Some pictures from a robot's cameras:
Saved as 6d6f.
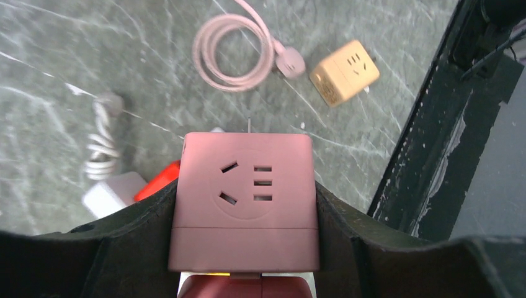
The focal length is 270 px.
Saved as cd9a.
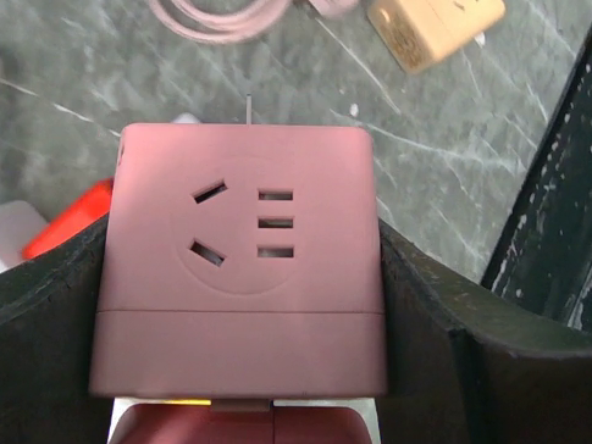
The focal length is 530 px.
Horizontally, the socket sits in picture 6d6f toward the right.
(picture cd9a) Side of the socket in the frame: right.
